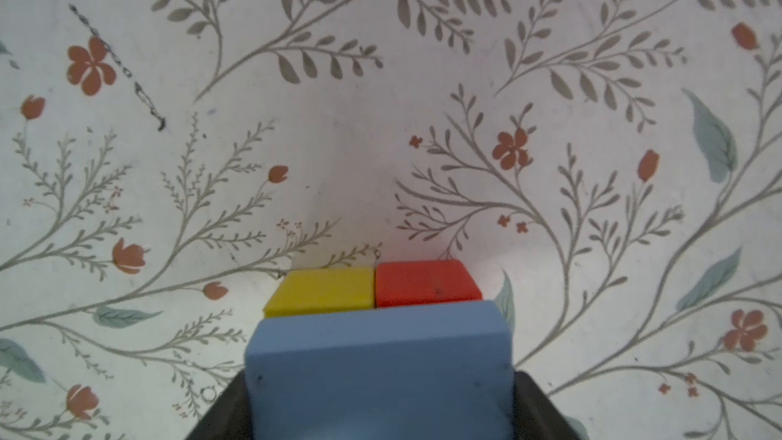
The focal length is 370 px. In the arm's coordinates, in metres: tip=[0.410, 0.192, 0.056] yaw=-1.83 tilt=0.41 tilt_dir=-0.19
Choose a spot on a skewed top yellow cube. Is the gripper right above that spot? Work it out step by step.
Skewed top yellow cube: at (320, 290)
Going straight down, the gripper lands at: (381, 393)
Gap right in the picture ≈ -0.018 m
Gap up in the picture ≈ 0.019 m
Picture right, in the arm's axes = (cos(yaw), sin(yaw)) = (cos(-1.83), sin(-1.83)) = (-0.256, -0.967)
Picture up, in the arm's axes = (-sin(yaw), cos(yaw)) = (0.967, -0.256)
Move = gap right × picture right + gap up × picture up = -0.018 × (-0.256, -0.967) + 0.019 × (0.967, -0.256) = (0.023, 0.013) m
Target = tip + move = (0.410, 0.192) + (0.023, 0.013) = (0.433, 0.205) m
Length of the move = √(0.023² + 0.013²) = 0.026 m
Lined up (within 0.02 m)? 0.026 ≥ 0.02, so no
